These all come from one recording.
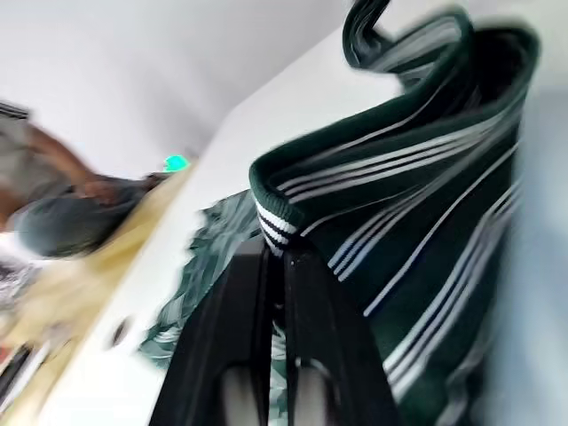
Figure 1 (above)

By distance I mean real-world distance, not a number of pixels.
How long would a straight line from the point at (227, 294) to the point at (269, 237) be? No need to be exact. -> 2 centimeters
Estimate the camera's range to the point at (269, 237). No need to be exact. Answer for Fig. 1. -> 8 centimeters
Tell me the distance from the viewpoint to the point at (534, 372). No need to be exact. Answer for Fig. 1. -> 11 centimeters
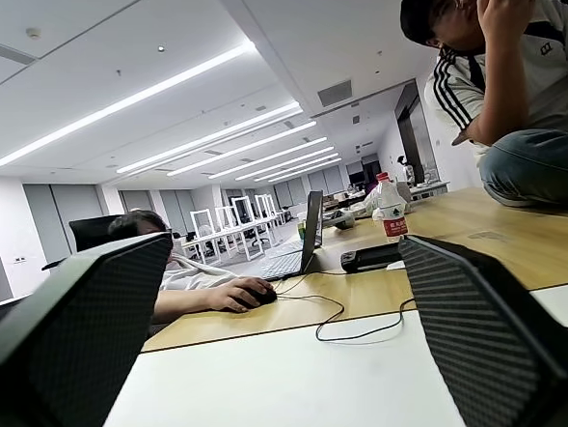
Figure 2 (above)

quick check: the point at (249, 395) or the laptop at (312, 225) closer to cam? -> the point at (249, 395)
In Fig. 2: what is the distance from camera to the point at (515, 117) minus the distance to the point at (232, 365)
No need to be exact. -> 35 centimeters
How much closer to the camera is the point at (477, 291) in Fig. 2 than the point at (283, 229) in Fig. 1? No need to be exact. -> 2 centimeters
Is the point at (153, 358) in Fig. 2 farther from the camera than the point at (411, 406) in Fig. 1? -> yes
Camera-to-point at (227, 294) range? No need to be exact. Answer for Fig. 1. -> 6 centimeters
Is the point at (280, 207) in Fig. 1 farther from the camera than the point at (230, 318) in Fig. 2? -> no
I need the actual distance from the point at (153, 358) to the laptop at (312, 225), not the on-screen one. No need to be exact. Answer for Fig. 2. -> 53 centimeters
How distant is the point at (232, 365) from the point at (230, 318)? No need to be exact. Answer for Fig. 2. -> 20 centimeters
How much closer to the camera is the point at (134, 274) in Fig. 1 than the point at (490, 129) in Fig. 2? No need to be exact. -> 32 centimeters
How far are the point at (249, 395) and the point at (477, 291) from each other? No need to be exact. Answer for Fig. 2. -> 34 centimeters
